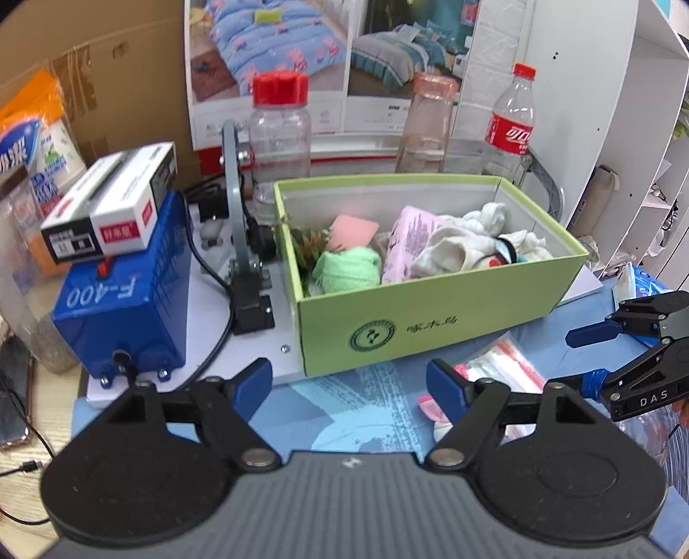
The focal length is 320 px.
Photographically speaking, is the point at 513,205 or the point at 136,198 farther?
the point at 513,205

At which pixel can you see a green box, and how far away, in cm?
(431,318), 24.0 cm

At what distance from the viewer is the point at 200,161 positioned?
1.294ft

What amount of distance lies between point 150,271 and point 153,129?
25.3 cm

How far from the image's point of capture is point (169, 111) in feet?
1.029

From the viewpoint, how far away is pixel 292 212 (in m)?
0.314

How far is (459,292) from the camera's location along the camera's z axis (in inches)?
8.93

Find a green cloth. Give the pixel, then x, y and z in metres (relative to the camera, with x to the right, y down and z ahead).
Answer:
(349, 269), at (-0.004, -0.014, 0.266)

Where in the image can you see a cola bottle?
(513, 121)

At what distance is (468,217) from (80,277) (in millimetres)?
410

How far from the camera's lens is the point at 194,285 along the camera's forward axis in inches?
12.02

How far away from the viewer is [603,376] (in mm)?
164

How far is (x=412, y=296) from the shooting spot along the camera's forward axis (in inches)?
8.38

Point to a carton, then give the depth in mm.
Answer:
(112, 219), 187 mm

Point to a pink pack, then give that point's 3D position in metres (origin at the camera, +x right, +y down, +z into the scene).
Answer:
[405,241], at (0.046, -0.040, 0.286)

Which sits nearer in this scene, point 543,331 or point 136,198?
point 136,198

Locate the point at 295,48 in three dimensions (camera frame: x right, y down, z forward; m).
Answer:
(-0.072, -0.294, 0.312)

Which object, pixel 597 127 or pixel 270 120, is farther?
pixel 597 127

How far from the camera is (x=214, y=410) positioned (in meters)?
0.076

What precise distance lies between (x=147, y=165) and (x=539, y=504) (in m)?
0.341

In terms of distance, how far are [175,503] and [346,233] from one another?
0.295 meters

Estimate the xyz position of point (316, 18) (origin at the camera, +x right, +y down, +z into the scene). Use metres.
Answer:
(-0.047, -0.330, 0.290)

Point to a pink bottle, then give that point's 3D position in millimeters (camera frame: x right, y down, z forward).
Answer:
[426, 121], at (85, -193, 332)
